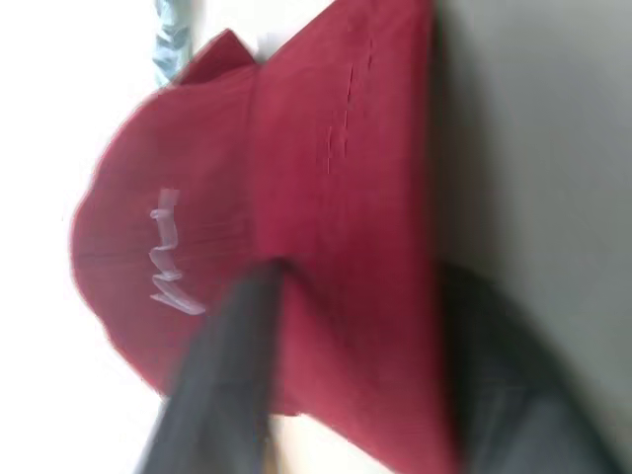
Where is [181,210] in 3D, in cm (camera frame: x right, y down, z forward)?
(-5.4, -1.1, 15.5)

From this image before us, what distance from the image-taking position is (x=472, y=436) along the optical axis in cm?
6.9

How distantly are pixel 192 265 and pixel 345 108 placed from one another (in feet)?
0.300

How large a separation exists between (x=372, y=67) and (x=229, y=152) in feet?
0.255

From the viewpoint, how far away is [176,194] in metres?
0.158

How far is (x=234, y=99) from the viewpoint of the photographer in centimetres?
15.9

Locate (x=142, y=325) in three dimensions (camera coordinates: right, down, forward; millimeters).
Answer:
(-77, 38, 172)

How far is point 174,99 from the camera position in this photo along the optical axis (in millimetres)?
175

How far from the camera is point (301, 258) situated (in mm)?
108

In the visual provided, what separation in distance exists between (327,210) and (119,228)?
114 mm

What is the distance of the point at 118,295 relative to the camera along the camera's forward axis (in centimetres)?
17.3

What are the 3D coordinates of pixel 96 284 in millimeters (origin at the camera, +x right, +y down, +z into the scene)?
(-100, 21, 176)

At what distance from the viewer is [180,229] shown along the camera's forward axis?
15.4 centimetres

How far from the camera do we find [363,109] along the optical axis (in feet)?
0.289

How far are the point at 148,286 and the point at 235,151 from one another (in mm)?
70

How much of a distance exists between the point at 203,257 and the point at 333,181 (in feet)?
0.248

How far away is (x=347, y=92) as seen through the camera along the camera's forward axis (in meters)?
0.093

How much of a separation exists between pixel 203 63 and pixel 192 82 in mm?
13
